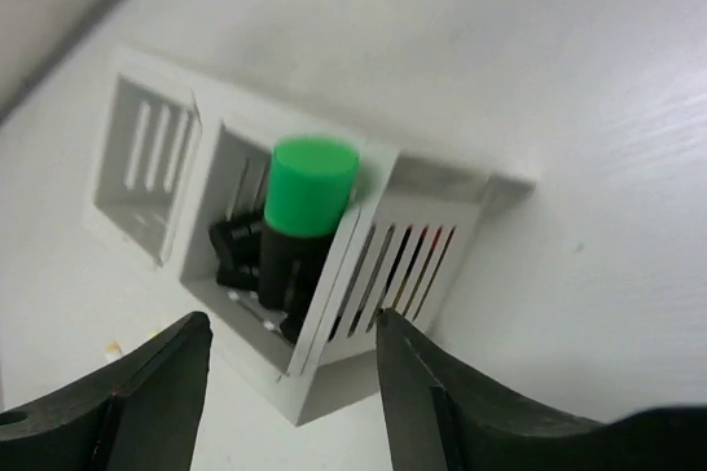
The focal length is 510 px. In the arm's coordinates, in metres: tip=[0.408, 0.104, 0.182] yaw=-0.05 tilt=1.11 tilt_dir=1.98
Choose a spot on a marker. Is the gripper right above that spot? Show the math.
Marker: pixel (280, 258)
Where the gripper would land: (499, 302)
Gap right in the image ≈ -0.026 m
Gap up in the image ≈ 0.020 m
Image right, in the arm's axes = (cos(yaw), sin(yaw)) = (cos(-0.05), sin(-0.05)) = (0.999, -0.050)
Image up, in the arm's axes = (-sin(yaw), cos(yaw)) = (0.050, 0.999)
Move = gap right * image right + gap up * image up = -0.026 * (0.999, -0.050) + 0.020 * (0.050, 0.999) = (-0.025, 0.021) m
Goal = tip + move = (0.408, 0.104) + (-0.025, 0.021) = (0.383, 0.125) m
Length of the move = sqrt((-0.025)^2 + 0.021^2) = 0.033 m
Lined up (within 0.02 m)? 0.033 >= 0.02, so no
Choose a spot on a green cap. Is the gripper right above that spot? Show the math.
Green cap: pixel (312, 184)
Where the gripper would land: (499, 302)
Gap right in the image ≈ 0.000 m
Gap up in the image ≈ 0.041 m
Image right, in the arm's axes = (cos(yaw), sin(yaw)) = (cos(-0.05), sin(-0.05)) = (0.999, -0.050)
Image up, in the arm's axes = (-sin(yaw), cos(yaw)) = (0.050, 0.999)
Move = gap right * image right + gap up * image up = 0.000 * (0.999, -0.050) + 0.041 * (0.050, 0.999) = (0.002, 0.041) m
Goal = tip + move = (0.408, 0.104) + (0.002, 0.041) = (0.410, 0.145) m
Length of the move = sqrt(0.002^2 + 0.041^2) = 0.041 m
Lined up (within 0.02 m)? 0.041 >= 0.02, so no
